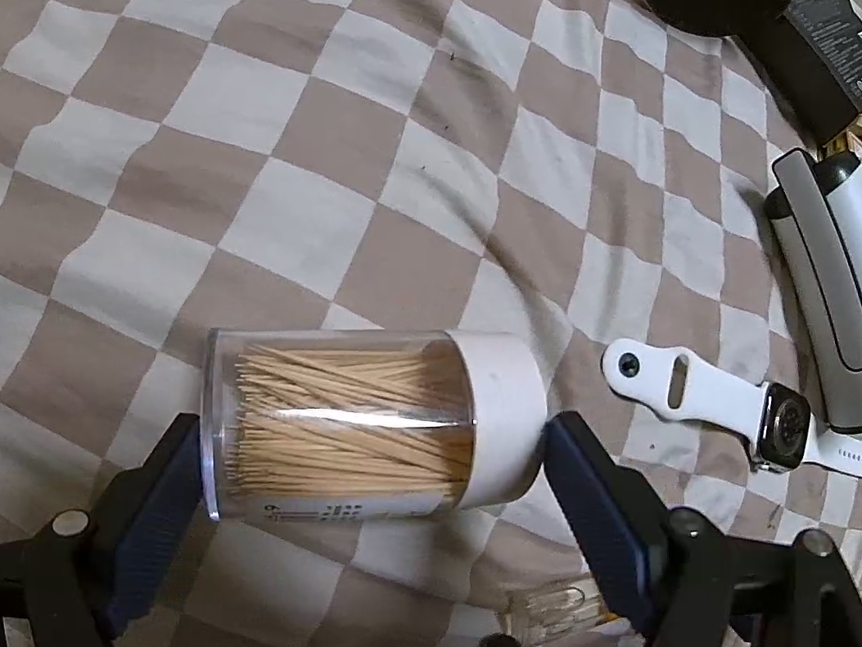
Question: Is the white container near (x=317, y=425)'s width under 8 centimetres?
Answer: yes

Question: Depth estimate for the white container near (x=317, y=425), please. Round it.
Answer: approx. 11 centimetres

